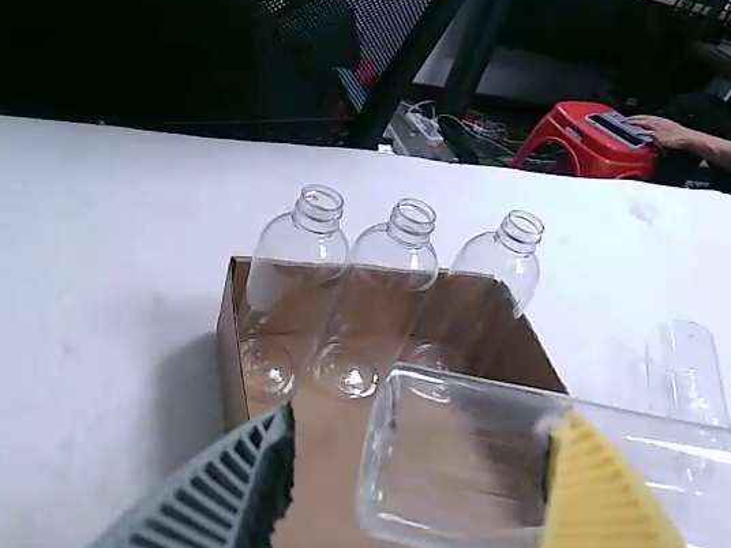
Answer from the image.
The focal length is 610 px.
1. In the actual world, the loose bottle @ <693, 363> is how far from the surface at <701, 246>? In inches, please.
7.4 in
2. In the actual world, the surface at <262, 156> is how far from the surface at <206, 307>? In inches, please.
6.6 in
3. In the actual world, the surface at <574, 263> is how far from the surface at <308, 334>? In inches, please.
10.6 in
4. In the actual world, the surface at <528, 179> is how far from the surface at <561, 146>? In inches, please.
51.9 in
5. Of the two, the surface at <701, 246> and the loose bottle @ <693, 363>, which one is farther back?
the surface at <701, 246>
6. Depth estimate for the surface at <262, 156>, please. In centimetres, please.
46.8 cm
